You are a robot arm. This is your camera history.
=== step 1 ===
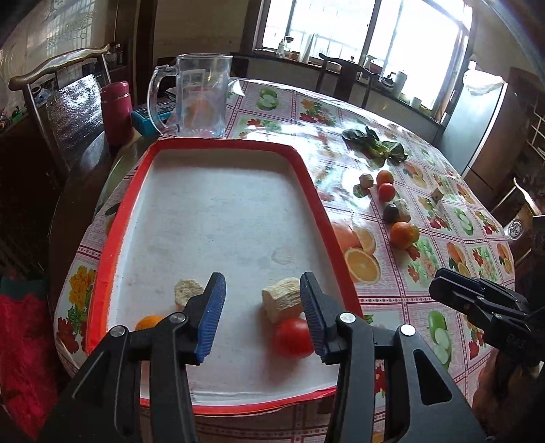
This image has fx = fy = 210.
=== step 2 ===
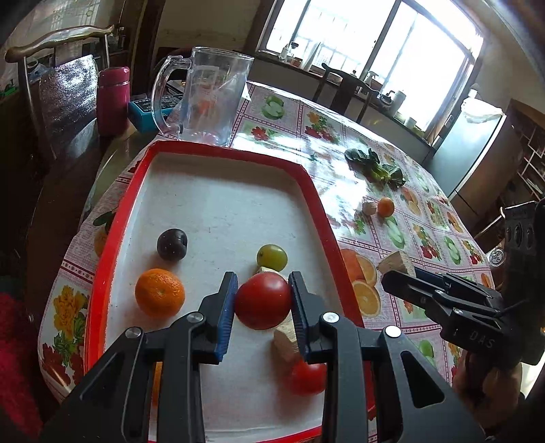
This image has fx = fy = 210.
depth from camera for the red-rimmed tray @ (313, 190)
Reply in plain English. The camera is 259 millimeters from the red-rimmed tray @ (313, 190).
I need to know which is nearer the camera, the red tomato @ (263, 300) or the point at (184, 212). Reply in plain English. The red tomato @ (263, 300), by the look of it.
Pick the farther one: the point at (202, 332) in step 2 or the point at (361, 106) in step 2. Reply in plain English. My answer is the point at (361, 106) in step 2.
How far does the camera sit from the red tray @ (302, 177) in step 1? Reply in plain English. 269 millimeters from the camera.
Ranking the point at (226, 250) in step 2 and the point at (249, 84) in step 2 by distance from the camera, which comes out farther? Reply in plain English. The point at (249, 84) in step 2 is the farther one.
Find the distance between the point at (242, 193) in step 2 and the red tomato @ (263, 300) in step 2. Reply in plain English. Estimated: 171 millimeters.
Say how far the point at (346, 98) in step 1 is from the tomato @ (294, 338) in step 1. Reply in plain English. I'd say 1609 millimeters.
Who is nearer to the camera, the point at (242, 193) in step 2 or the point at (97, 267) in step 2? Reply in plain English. That's the point at (97, 267) in step 2.
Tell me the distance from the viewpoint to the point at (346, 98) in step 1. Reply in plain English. About 1247 millimeters.
